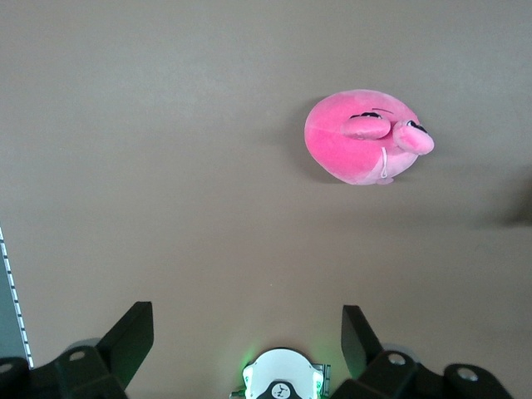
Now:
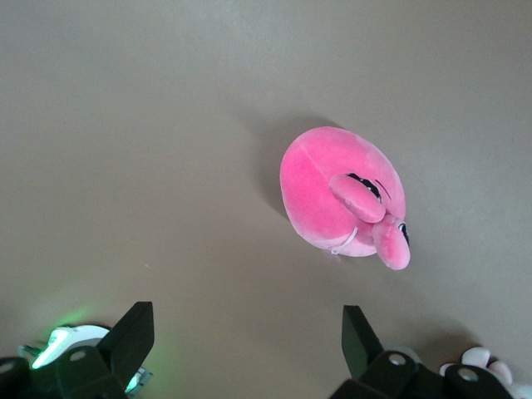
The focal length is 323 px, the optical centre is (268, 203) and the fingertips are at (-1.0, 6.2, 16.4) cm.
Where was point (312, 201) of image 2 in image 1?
[342, 153]
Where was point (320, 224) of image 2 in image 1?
[359, 164]
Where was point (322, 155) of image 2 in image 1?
[326, 121]
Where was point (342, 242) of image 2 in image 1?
[382, 164]
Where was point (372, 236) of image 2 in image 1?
[397, 144]
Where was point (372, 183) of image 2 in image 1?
[370, 111]
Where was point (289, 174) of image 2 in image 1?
[317, 150]
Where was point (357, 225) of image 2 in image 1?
[382, 146]
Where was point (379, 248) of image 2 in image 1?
[405, 147]
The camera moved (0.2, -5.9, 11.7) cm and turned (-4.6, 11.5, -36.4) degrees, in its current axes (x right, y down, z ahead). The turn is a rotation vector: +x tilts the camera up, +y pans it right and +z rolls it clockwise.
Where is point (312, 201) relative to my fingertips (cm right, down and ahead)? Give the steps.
In image 1: (342, 153)
Lens distortion: small
Without the rotation = (342, 153) rotated by (4.6, -11.5, 36.4) degrees = (303, 163)
Disparity in y = 163 - 201 = -38 px
Pixels from centre = 163 - 203 = -40 px
Depth = (focal length × move down - pixels from centre × move ahead) / disparity = (323 × (-5.9) - (-40) × 11.7) / (-38) = (-1905.7 - (-468)) / (-38) = -1437.7 / (-38) = 37.8 cm
Right of the camera = (x - centre x) × depth / focal length = (312 - 268) × 37.8 / 323 = 5.1 cm
Down from the camera = (y - centre y) × depth / focal length = (201 - 203) × 37.8 / 323 = -0.2 cm
Offset = (right, down, depth) - fingertips = (5.1, -0.2, 37.8) - (-1.0, 6.2, 16.4) = (6.1, -6.4, 21.4) cm
Between the fingers? no
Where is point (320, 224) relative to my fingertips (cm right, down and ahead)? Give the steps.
In image 1: (359, 164)
Lens distortion: small
Without the rotation = (359, 164) rotated by (4.6, -11.5, 36.4) degrees = (309, 181)
Disparity in y = 181 - 224 = -43 px
Pixels from centre = 181 - 203 = -22 px
Depth = (focal length × move down - pixels from centre × move ahead) / disparity = (323 × (-5.9) - (-22) × 11.7) / (-43) = (-1905.7 - (-257.4)) / (-43) = -1648.3 / (-43) = 38.3 cm
Right of the camera = (x - centre x) × depth / focal length = (320 - 268) × 38.3 / 323 = 6.2 cm
Down from the camera = (y - centre y) × depth / focal length = (224 - 203) × 38.3 / 323 = 2.5 cm
Offset = (right, down, depth) - fingertips = (6.2, 2.5, 38.3) - (-1.0, 6.2, 16.4) = (7.2, -3.7, 21.9) cm
Between the fingers? no
